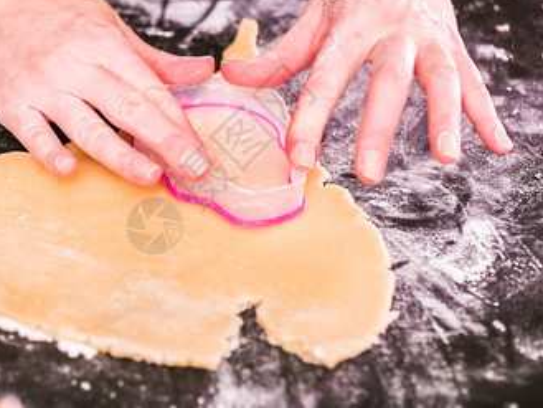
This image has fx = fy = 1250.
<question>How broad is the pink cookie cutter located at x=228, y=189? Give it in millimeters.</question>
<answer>88 mm</answer>
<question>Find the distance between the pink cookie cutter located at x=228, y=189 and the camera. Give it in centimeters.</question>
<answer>Estimated at 72 cm.</answer>
